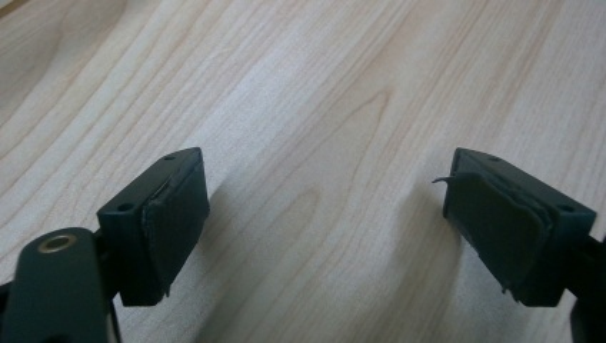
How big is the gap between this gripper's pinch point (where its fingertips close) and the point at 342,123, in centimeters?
2.0

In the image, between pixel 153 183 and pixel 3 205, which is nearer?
pixel 153 183

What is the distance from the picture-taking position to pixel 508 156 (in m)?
0.109

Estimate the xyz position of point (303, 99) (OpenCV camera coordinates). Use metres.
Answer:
(0.000, -0.027, 0.117)

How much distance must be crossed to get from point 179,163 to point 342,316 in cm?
6.3

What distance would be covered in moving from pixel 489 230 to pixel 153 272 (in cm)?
7.6

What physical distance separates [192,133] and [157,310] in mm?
59

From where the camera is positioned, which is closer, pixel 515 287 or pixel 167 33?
pixel 515 287

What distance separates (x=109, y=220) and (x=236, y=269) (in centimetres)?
4.4

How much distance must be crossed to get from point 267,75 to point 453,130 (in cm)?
7.3

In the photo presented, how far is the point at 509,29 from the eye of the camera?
5.11 inches

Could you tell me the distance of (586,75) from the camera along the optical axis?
4.77 inches

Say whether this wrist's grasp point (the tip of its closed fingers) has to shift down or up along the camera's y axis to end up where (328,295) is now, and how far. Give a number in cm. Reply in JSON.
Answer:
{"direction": "down", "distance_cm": 3.5}

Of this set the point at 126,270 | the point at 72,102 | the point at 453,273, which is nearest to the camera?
the point at 126,270

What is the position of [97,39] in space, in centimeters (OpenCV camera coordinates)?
(-8.5, -5.5, 12.7)

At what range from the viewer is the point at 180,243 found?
0.246 feet

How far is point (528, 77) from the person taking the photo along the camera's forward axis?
121 mm

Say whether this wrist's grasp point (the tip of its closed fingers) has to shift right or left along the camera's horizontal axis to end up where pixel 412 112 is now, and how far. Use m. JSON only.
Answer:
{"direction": "right", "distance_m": 0.031}

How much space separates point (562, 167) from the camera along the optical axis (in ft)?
0.351

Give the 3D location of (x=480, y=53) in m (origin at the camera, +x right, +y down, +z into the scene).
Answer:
(0.072, -0.048, 0.125)

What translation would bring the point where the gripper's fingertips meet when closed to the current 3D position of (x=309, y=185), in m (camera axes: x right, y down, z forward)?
(-0.008, 0.003, -0.007)

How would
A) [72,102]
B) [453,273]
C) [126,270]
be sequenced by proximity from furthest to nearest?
1. [72,102]
2. [453,273]
3. [126,270]

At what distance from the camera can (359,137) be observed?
111 millimetres

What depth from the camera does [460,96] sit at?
118mm

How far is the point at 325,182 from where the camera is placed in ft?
0.345
